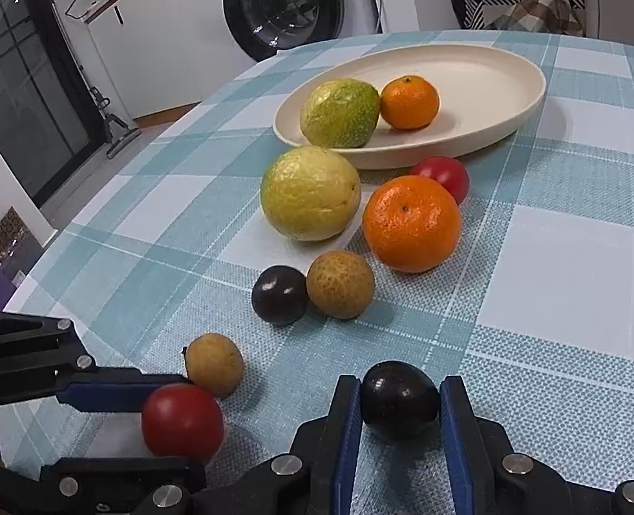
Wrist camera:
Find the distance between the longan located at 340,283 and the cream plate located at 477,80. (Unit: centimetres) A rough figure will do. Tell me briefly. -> About 23 centimeters apart.
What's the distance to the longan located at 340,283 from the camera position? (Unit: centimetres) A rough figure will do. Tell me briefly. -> That's 15 centimeters.
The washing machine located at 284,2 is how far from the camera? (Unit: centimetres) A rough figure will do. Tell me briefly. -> Estimated at 133 centimeters.
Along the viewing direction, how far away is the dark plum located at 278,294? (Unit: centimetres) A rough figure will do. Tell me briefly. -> Somewhere near 16 centimeters.
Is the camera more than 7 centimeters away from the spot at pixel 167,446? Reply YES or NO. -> YES
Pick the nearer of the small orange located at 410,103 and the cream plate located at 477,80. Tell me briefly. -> The nearer one is the small orange.
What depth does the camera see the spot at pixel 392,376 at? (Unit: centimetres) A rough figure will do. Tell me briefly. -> Roughly 11 centimeters from the viewpoint.
